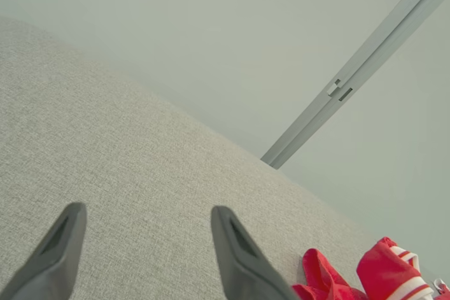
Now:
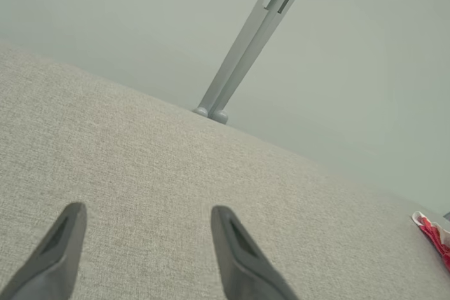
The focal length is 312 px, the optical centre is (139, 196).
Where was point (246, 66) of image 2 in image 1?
[305, 138]
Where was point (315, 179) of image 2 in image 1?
[353, 229]
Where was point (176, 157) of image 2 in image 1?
[254, 182]
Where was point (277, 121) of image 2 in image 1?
[325, 190]
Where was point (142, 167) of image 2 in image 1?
[233, 181]
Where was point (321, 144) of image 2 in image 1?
[362, 218]
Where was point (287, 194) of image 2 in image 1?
[330, 229]
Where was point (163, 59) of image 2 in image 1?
[238, 119]
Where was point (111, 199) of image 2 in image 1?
[215, 192]
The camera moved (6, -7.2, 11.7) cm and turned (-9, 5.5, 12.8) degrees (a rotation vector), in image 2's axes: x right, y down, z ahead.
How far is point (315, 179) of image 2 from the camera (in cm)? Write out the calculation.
In image 1: (353, 229)
Lens distortion: small
Without the rotation = (353, 229) rotated by (9, -5.5, -12.8) degrees = (310, 137)
Disparity in y = 137 - 179 = -42 px
Pixels from centre = 137 - 196 = -59 px
Depth = (focal length * move down - pixels from centre * move ahead) / disparity = (312 * (-7.2) - (-59) * 11.7) / (-42) = (-2246.4 - (-690.3)) / (-42) = -1556.1 / (-42) = 37.0 cm
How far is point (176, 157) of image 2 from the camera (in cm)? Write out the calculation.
In image 1: (254, 182)
Lens distortion: small
Without the rotation = (254, 182) rotated by (9, -5.5, -12.8) degrees = (212, 112)
Disparity in y = 112 - 157 = -45 px
Pixels from centre = 112 - 196 = -84 px
Depth = (focal length * move down - pixels from centre * move ahead) / disparity = (312 * (-7.2) - (-84) * 11.7) / (-45) = (-2246.4 - (-982.8)) / (-45) = -1263.6 / (-45) = 28.1 cm
